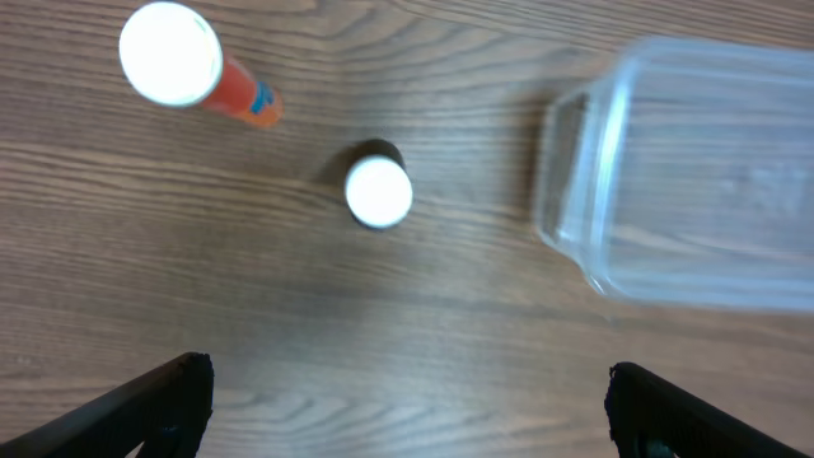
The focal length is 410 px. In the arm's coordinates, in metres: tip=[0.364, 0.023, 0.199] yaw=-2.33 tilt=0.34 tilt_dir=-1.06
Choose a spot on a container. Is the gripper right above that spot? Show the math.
Container: pixel (674, 199)
Spot straight below the gripper: (377, 238)
Gap right in the image ≈ 0.229 m
Gap up in the image ≈ 0.029 m
Image right, in the arm's axes = (cos(yaw), sin(yaw)) = (cos(-2.33), sin(-2.33)) = (-0.688, -0.725)
Image up, in the arm's axes = (-sin(yaw), cos(yaw)) = (0.725, -0.688)
Move = gap right × image right + gap up × image up = 0.229 × (-0.688, -0.725) + 0.029 × (0.725, -0.688) = (-0.137, -0.186) m
New position = tip + move = (0.364, 0.023) + (-0.137, -0.186) = (0.227, -0.163) m
Length of the move = √((-0.137)² + (-0.186)²) = 0.231 m
Lined up (within 0.02 m)? 0.231 ≥ 0.02, so no
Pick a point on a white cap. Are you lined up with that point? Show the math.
White cap: pixel (171, 55)
Spot straight below the gripper: (377, 238)
Gap right in the image ≈ -0.076 m
Gap up in the image ≈ 0.086 m
Image right, in the arm's axes = (cos(yaw), sin(yaw)) = (cos(-2.33), sin(-2.33)) = (-0.688, -0.725)
Image up, in the arm's axes = (-sin(yaw), cos(yaw)) = (0.725, -0.688)
Move = gap right × image right + gap up × image up = -0.076 × (-0.688, -0.725) + 0.086 × (0.725, -0.688) = (0.115, -0.004) m
New position = tip + move = (0.364, 0.023) + (0.115, -0.004) = (0.479, 0.019) m
Length of the move = √(0.115² + (-0.004)²) = 0.115 m
Lined up (within 0.02 m)? 0.115 ≥ 0.02, so no
